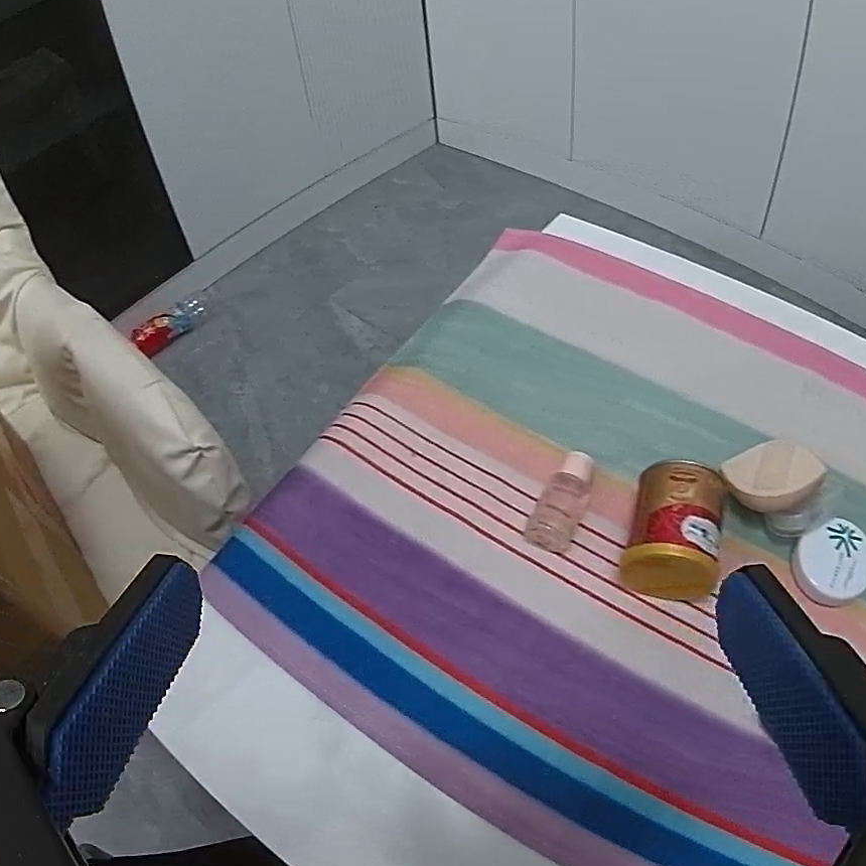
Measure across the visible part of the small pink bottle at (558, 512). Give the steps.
True size ~ 6.3 cm
Edge pixels: (541, 548), (587, 455)
Apparent size = sqrt((587 - 541)**2 + (548 - 455)**2) = 104 px
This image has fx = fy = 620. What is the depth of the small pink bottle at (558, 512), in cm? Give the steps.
Distance = focal length * true size / apparent size = 620 * 6.3 / 104 = 37.6 cm
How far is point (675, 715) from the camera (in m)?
0.286
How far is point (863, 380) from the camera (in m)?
0.419
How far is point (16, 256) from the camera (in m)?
0.490
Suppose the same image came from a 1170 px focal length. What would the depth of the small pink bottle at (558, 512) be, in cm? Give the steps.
Distance = focal length * true size / apparent size = 1170 * 6.3 / 104 = 70.9 cm
